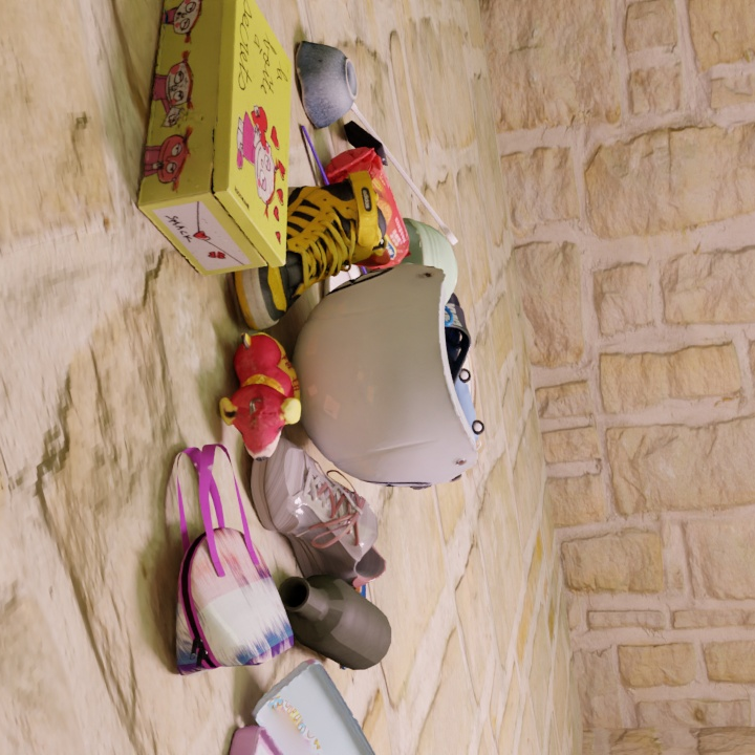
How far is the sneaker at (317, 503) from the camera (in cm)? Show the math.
Edge pixels: (258, 458), (362, 587)
Physical span across the line of sight ≈ 16.3 cm
Span in the image = √((362 − 258)² + (587 − 458)²) = 166 px
Focal length ≈ 960 px
Depth = focal length × physical span / span in the image = 960 × 16.3 / 166 = 94.3 cm
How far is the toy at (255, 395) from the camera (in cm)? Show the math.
Edge pixels: (259, 332), (259, 459)
Physical span across the line of sight ≈ 11.4 cm
Span in the image = 459 − 332 = 127 px
Depth = focal length × physical span / span in the image = 960 × 11.4 / 127 = 86.2 cm
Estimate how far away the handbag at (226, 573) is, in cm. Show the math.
Edge pixels: (221, 444), (224, 667)
Physical span across the line of sight ≈ 17.3 cm
Span in the image = √((224 − 221)² + (667 − 444)²) = 223 px
Depth = focal length × physical span / span in the image = 960 × 17.3 / 223 = 74.5 cm
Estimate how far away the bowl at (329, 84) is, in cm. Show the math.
Edge pixels: (313, 41), (327, 127)
Physical span across the line of sight ≈ 10.6 cm
Span in the image = √((327 − 313)² + (127 − 41)²) = 87 px
Depth = focal length × physical span / span in the image = 960 × 10.6 / 87 = 117.0 cm
